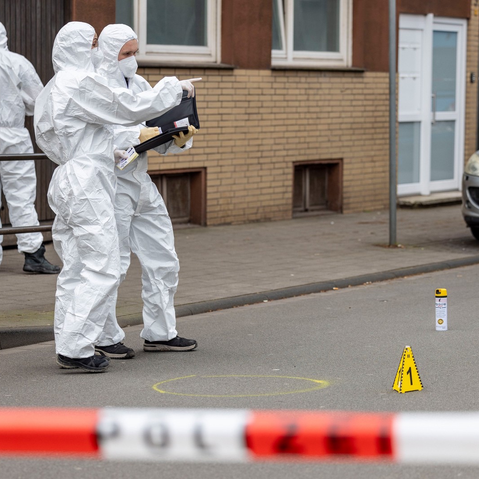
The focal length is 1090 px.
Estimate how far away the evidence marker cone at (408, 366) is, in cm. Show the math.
Edge pixels: (406, 345), (419, 390)
True size ≈ 24.0 cm
Apparent size = √((419 - 406)² + (390 - 345)²) = 47 px
Depth = focal length × true size / apparent size = 1090 × 24.0 / 47 = 556.6 cm
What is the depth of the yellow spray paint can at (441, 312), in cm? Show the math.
Edge pixels: (441, 288), (441, 330)
True size ≈ 28.4 cm
Apparent size = 330 - 288 = 42 px
Depth = focal length × true size / apparent size = 1090 × 28.4 / 42 = 737.0 cm
